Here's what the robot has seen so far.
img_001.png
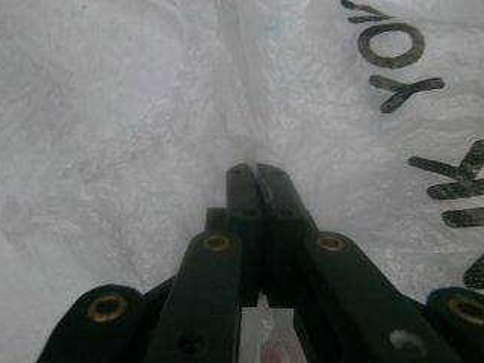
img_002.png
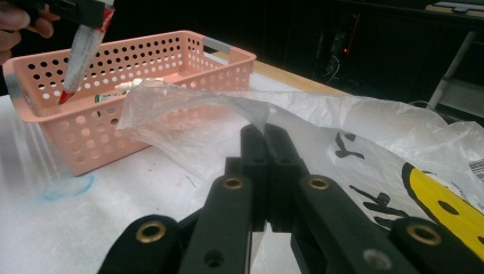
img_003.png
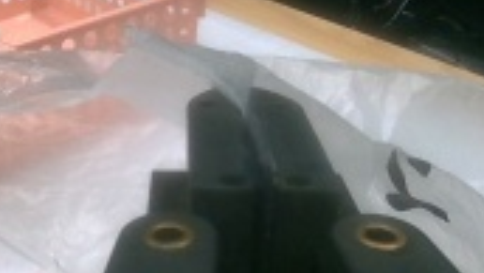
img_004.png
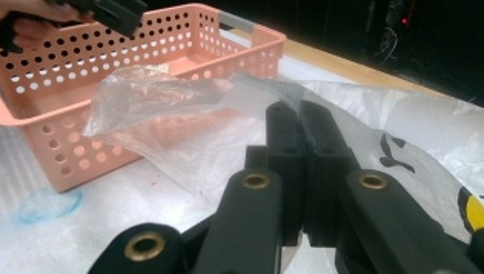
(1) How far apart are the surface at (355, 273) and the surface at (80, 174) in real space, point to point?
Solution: 11.3 inches
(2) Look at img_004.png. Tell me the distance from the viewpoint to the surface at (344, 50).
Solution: 61.8 inches
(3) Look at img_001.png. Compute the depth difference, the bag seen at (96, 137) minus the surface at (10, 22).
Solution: -1.2 inches
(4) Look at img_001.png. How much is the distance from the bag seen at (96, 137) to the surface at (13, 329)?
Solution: 2.8 inches
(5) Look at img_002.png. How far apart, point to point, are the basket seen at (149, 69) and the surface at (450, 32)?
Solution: 60.0 inches
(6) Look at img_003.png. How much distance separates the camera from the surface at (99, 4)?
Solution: 19.2 inches
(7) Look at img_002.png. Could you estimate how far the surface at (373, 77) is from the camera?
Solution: 67.4 inches
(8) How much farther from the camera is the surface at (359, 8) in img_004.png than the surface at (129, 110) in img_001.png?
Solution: 52.9 inches
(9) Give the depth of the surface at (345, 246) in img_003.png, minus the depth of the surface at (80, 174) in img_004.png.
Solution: -9.3 inches
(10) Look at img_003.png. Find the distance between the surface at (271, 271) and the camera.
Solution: 3.2 inches
